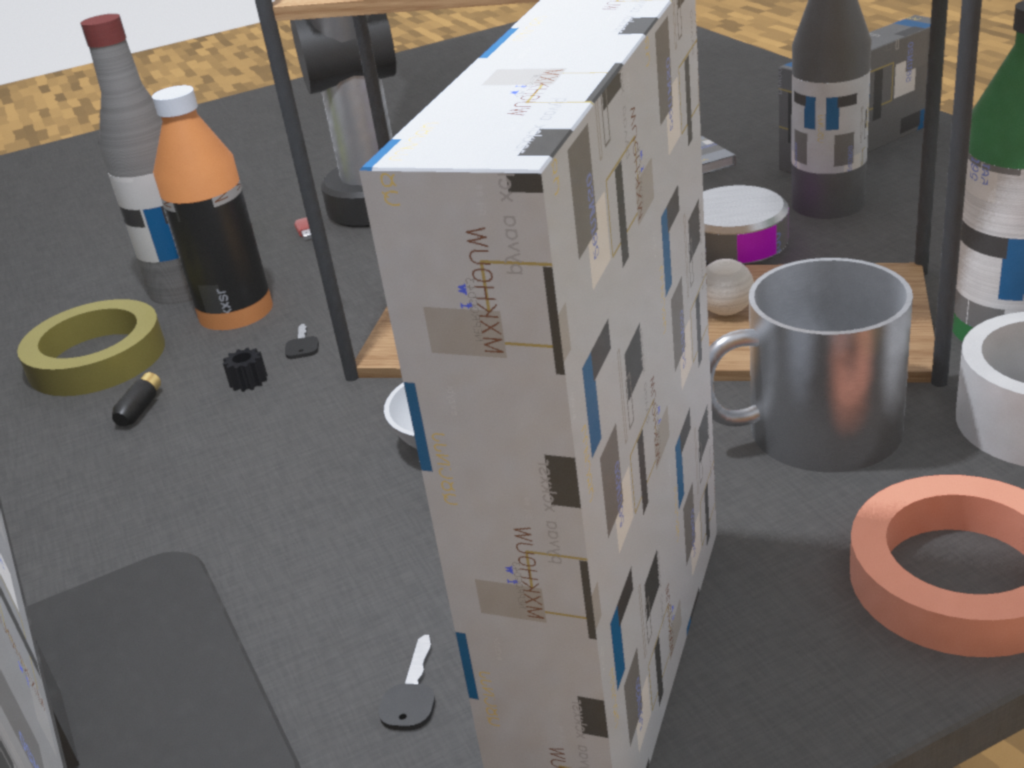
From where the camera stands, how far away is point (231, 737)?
551 millimetres

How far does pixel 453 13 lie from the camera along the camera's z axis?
479.3 centimetres

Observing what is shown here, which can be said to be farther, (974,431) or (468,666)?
(974,431)

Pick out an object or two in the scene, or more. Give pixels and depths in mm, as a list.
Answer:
- key (302, 345): 880 mm

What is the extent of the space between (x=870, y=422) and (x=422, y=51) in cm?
102.2

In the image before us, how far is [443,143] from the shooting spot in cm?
34.7

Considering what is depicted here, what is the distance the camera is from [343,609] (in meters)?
0.631

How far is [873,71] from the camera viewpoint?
1.021m

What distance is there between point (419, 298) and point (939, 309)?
0.457m

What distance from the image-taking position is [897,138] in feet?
3.529

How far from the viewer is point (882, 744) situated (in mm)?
513

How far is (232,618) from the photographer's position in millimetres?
636

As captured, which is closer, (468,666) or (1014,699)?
(468,666)

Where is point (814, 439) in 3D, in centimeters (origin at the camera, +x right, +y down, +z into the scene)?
(17.5, 3.2, 66.8)

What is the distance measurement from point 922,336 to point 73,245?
78.0 cm

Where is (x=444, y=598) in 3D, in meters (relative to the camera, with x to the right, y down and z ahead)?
(-0.037, 0.116, 0.628)

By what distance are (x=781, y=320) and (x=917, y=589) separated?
21.3 cm

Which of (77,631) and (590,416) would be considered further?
(77,631)
